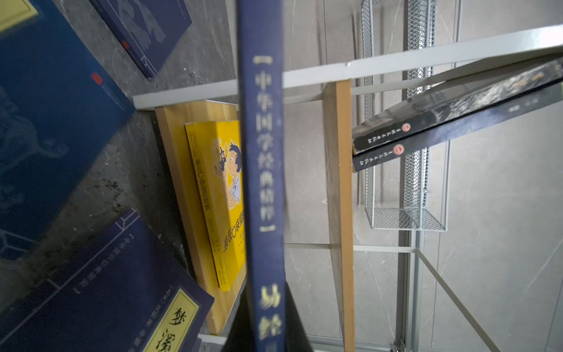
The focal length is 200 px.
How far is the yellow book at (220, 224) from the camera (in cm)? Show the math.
Physical span ~ 21.1 cm
Endpoints: (211, 121), (227, 290)
Span in pixels = sqrt((227 - 211)**2 + (290 - 121)**2) = 170 px
Distance from the camera = focal length * physical span / span in pixels = 200 * 21.1 / 170 = 24.8 cm
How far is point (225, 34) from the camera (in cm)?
44.3
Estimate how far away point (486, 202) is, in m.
0.46
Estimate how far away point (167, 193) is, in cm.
23.9
